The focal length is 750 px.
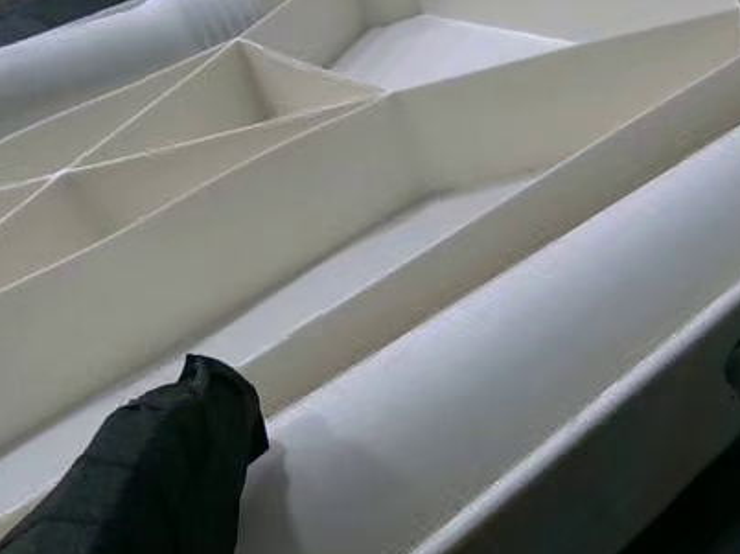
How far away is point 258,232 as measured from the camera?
0.632ft

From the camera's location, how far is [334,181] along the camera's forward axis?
0.650 feet

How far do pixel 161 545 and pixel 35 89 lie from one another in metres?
0.227

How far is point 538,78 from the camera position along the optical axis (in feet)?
0.620

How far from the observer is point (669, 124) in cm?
14.9

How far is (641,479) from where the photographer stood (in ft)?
0.346

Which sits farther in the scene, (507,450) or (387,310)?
(387,310)

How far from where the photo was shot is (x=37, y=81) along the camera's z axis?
263mm

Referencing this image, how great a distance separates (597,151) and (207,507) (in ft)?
0.324

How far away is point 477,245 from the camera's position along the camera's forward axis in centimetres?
13.9

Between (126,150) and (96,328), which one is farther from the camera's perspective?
(126,150)

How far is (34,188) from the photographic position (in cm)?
21.5

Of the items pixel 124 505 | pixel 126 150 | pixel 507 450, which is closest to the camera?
pixel 124 505

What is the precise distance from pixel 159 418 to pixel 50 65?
219 mm

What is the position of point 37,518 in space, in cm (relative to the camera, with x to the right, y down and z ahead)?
(-2.9, 2.1, 6.8)

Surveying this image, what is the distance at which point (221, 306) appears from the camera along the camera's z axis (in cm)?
19.4

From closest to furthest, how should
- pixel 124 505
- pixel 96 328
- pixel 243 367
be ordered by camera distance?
pixel 124 505
pixel 243 367
pixel 96 328

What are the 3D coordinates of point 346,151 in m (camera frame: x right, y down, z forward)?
(-0.005, -0.032, 0.197)

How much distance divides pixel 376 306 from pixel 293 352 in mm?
17

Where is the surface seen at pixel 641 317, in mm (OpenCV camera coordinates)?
(40, 6, 109)

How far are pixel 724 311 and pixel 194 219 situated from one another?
4.80 inches

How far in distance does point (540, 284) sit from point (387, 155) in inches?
3.80

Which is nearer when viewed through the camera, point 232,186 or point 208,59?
point 232,186
